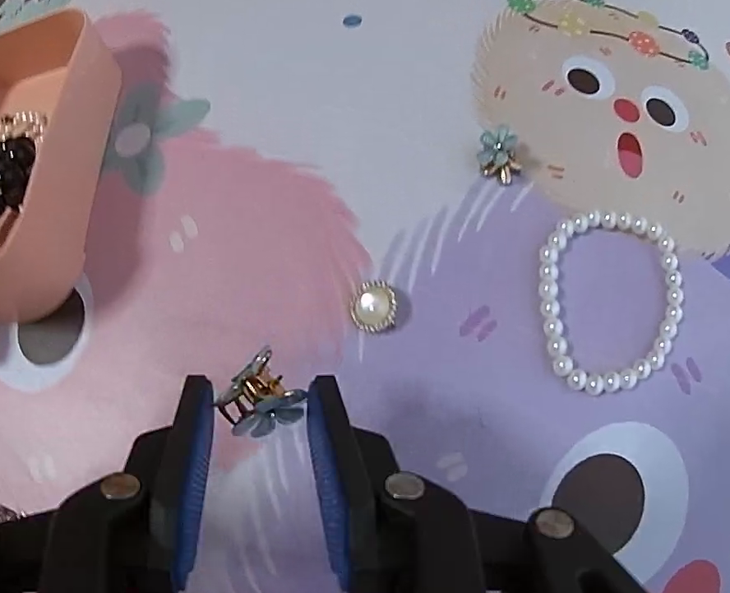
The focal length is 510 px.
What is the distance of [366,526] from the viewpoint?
78 mm

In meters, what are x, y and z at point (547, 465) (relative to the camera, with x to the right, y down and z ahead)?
(0.069, 0.062, 0.171)

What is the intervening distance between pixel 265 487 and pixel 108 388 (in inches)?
3.12

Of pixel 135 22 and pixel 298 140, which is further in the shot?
pixel 135 22

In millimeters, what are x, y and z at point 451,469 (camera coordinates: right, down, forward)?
(33, 62, 173)

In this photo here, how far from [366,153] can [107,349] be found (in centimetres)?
14.4

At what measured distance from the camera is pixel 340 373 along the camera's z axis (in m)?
0.188

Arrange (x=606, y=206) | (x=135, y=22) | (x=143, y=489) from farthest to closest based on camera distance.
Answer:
(x=135, y=22), (x=606, y=206), (x=143, y=489)

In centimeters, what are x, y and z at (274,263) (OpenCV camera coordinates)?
(-3.7, -1.3, 20.4)

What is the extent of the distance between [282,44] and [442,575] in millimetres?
259

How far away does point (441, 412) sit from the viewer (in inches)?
7.11

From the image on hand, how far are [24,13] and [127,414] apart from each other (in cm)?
35.3

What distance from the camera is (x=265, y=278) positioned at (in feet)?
0.664

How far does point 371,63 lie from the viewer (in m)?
0.237

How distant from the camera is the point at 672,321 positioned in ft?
0.589

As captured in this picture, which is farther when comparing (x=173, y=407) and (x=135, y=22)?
(x=135, y=22)

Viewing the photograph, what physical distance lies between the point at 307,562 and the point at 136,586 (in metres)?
0.111

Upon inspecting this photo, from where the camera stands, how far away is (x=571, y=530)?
76 mm

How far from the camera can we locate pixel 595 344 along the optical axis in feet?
0.604

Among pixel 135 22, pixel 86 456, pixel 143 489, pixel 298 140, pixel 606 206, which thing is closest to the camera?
pixel 143 489

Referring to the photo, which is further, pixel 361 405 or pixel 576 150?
pixel 576 150

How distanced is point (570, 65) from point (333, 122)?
13.1cm

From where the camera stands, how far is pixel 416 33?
242 mm
